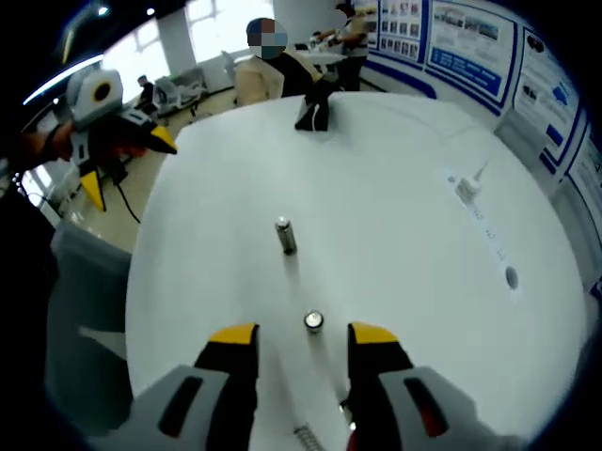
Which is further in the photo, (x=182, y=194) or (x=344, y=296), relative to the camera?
(x=182, y=194)

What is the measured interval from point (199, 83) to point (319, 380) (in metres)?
2.93

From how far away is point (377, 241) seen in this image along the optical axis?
0.23m

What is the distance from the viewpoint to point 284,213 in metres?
0.26

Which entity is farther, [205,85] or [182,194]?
[205,85]

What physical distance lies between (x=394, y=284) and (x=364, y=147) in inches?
10.33

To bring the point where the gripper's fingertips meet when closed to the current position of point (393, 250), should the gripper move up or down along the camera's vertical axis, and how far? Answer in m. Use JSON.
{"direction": "up", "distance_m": 0.040}

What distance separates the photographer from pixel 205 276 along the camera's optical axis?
0.22 meters

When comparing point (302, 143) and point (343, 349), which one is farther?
point (302, 143)

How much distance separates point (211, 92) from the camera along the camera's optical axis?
3.08m

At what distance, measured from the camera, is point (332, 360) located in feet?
0.53

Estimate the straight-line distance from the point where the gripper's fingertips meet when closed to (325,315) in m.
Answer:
0.07

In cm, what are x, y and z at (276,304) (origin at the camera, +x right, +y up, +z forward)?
(-3.0, -7.6, 19.7)

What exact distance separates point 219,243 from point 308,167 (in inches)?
7.17

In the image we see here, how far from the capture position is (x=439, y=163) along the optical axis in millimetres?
312

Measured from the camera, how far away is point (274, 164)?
321mm

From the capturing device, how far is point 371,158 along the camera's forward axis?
1.047 feet

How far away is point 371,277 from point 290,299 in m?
0.09

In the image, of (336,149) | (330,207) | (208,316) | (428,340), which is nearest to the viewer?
(428,340)

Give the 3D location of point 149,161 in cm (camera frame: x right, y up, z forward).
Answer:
(-209.0, 96.8, 192.5)

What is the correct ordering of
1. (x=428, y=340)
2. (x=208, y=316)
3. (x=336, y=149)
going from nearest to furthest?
(x=428, y=340)
(x=208, y=316)
(x=336, y=149)

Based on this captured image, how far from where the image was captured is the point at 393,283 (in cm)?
20.0

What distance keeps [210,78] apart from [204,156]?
167.01 inches

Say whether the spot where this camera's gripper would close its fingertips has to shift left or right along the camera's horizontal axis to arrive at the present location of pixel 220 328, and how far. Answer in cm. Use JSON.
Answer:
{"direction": "left", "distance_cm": 9.5}

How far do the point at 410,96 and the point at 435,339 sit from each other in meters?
0.81

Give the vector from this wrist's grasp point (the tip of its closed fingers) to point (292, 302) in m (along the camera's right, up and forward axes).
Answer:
(-0.017, -0.011, 0.073)

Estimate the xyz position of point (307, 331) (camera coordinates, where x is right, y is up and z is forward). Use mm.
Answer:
(3, -99, 180)
